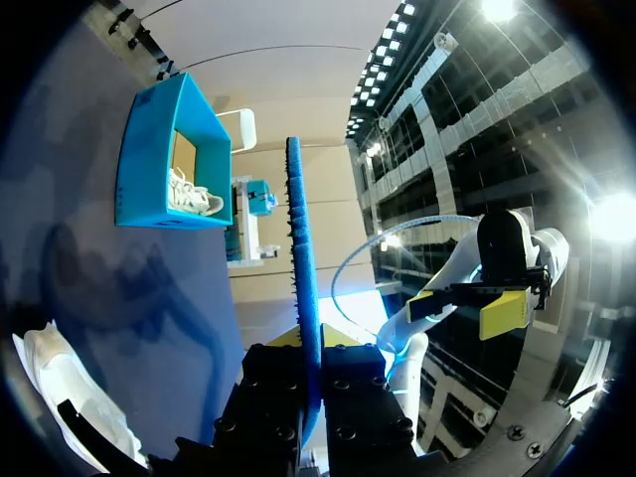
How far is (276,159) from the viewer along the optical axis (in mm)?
2477

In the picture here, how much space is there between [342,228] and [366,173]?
16.104 ft

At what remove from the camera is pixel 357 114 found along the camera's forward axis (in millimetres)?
5500

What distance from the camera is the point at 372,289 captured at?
86.02 inches

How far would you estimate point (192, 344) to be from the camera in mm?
482

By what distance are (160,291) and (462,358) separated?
213.92 inches

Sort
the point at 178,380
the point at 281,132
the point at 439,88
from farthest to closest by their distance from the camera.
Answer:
1. the point at 439,88
2. the point at 281,132
3. the point at 178,380

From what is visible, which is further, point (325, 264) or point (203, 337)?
point (325, 264)

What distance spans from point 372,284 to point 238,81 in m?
2.550

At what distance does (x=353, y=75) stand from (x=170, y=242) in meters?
2.206

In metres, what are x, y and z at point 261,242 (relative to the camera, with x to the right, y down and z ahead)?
(-0.588, -0.006, 2.246)

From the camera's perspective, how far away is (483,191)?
2.952m

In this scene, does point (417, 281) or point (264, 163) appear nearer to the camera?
point (264, 163)

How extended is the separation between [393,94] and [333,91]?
4145 millimetres

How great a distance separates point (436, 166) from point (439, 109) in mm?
1353

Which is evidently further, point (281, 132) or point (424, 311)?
point (281, 132)

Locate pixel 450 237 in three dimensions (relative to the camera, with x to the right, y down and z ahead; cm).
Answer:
(288.3, -14.0, 383.6)

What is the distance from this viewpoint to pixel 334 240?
7.676ft

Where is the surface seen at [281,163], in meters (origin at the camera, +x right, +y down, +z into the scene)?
(-0.426, -1.001, 2.476)

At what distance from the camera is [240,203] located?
1.788 m

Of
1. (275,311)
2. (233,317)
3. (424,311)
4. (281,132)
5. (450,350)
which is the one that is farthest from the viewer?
(450,350)

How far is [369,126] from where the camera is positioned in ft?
19.569

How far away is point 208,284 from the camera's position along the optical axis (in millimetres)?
680
